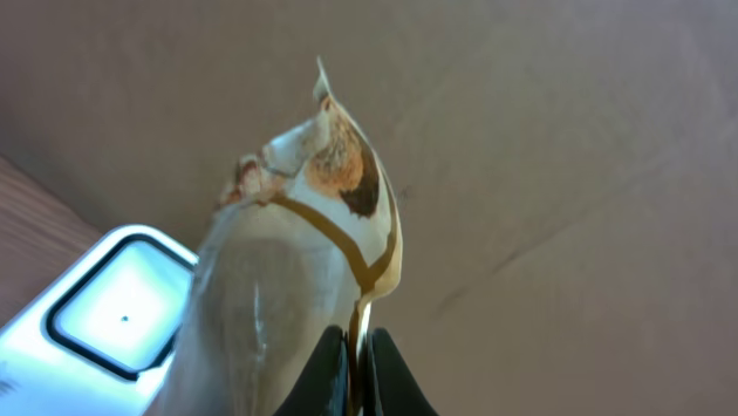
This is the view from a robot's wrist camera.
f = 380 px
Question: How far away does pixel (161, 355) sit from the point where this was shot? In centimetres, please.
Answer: 24.4 cm.

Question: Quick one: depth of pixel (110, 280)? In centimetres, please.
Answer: 24.7 cm.

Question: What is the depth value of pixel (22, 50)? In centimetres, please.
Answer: 30.1 cm.

